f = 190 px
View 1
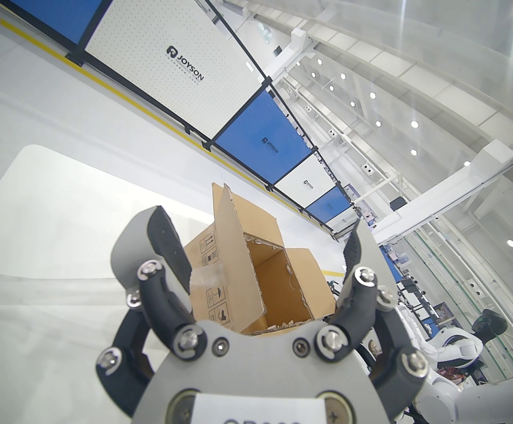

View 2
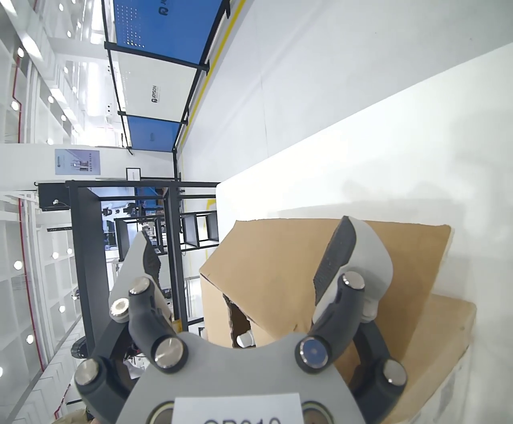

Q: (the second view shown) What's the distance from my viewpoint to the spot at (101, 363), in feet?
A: 0.2 ft
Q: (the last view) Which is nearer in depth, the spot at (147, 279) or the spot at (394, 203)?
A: the spot at (147, 279)
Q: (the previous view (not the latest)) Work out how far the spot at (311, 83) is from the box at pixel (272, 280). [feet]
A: 26.8 ft
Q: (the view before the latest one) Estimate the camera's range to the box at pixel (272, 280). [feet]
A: 2.0 ft
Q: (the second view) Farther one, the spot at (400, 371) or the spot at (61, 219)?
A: the spot at (61, 219)
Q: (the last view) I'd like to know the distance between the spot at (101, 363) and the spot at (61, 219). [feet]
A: 17.2 ft
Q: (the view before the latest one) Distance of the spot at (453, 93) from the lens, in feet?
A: 12.7 ft
